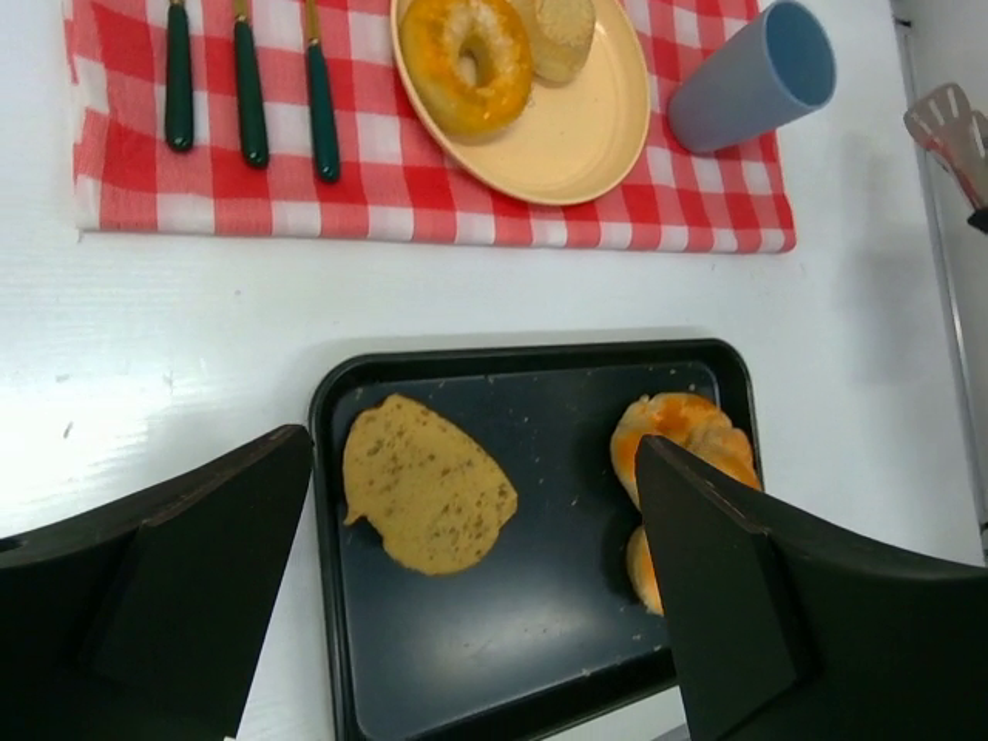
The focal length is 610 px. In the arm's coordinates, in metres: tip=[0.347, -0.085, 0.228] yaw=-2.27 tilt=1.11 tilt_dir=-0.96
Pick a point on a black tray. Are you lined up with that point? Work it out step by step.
Black tray: pixel (533, 641)
Spot straight below the gripper: (304, 460)
Offset right in the image ≈ 0.152 m
Offset up in the image ≈ -0.114 m
Image right, in the arm's axes = (cos(yaw), sin(yaw)) = (cos(-2.27), sin(-2.27)) = (-0.644, -0.765)
Image up, in the arm's axes = (-sin(yaw), cos(yaw)) = (0.765, -0.644)
Move = offset right × image right + offset up × image up = 0.152 × (-0.644, -0.765) + (-0.114) × (0.765, -0.644) = (-0.185, -0.043) m
New position = tip + move = (0.347, -0.085) + (-0.185, -0.043) = (0.162, -0.128) m
Length of the move = √((-0.185)² + (-0.043)²) = 0.190 m
Lined up (within 0.02 m)? 0.190 ≥ 0.02, so no
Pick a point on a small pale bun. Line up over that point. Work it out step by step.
Small pale bun: pixel (642, 590)
Spot straight below the gripper: (304, 460)
Offset right in the image ≈ 0.225 m
Offset up in the image ≈ -0.084 m
Image right, in the arm's axes = (cos(yaw), sin(yaw)) = (cos(-2.27), sin(-2.27)) = (-0.644, -0.765)
Image up, in the arm's axes = (-sin(yaw), cos(yaw)) = (0.765, -0.644)
Move = offset right × image right + offset up × image up = 0.225 × (-0.644, -0.765) + (-0.084) × (0.765, -0.644) = (-0.209, -0.118) m
New position = tip + move = (0.347, -0.085) + (-0.209, -0.118) = (0.138, -0.203) m
Length of the move = √((-0.209)² + (-0.118)²) = 0.240 m
Lined up already (within 0.02 m)? 0.240 ≥ 0.02, so no
